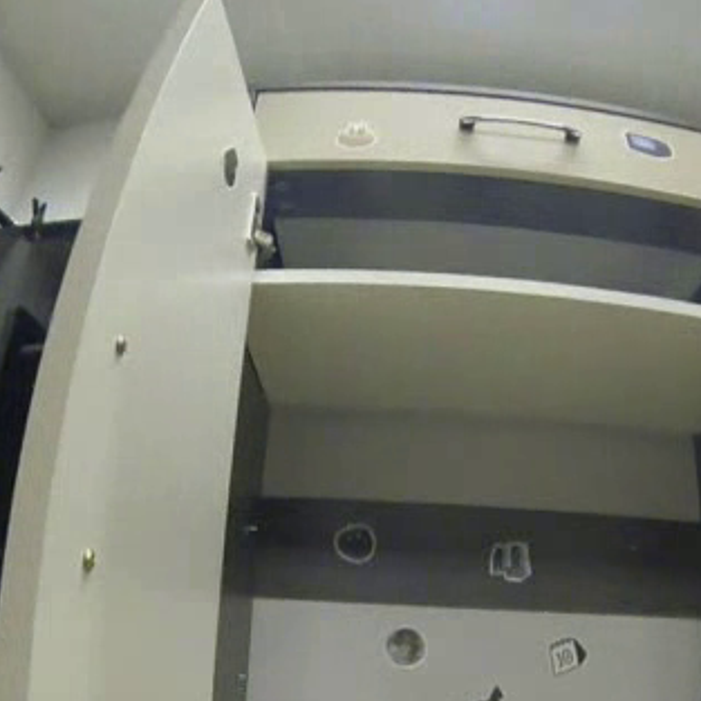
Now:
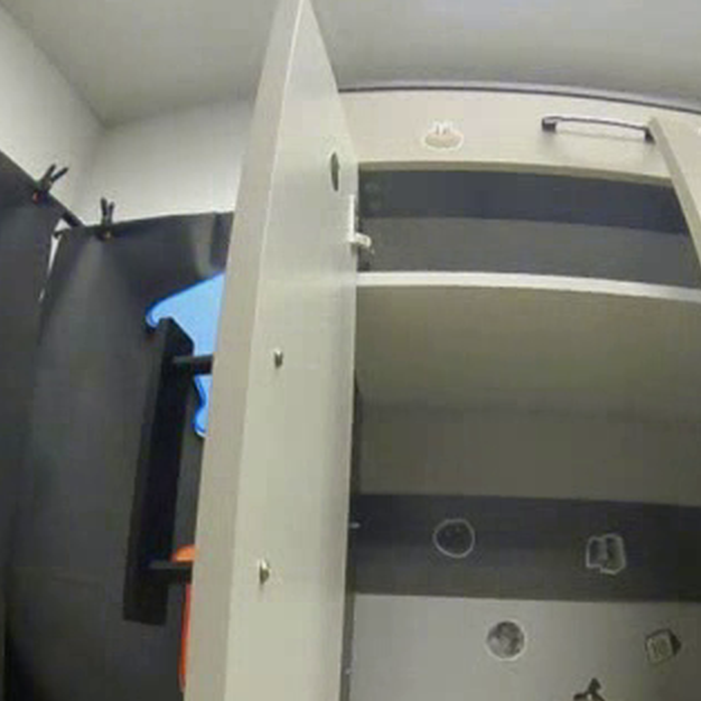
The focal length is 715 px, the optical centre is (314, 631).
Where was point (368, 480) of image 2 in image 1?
[272, 483]
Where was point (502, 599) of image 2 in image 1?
[403, 605]
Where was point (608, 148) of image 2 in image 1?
[525, 149]
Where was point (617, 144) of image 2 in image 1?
[534, 145]
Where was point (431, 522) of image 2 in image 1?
[332, 527]
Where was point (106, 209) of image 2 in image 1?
[38, 209]
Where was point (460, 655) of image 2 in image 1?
[356, 661]
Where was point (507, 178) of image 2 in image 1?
[426, 178]
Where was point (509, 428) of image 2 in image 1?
[415, 432]
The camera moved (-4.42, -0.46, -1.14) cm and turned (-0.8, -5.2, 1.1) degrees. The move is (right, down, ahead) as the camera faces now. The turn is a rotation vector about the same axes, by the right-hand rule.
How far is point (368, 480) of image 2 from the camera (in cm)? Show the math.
Match in image 1: (272, 483)
Lens distortion: too large to triangulate
Depth ~ 78.6 cm
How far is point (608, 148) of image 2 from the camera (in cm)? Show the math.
Match in image 1: (525, 149)
Lens distortion: too large to triangulate
Depth ~ 50.6 cm
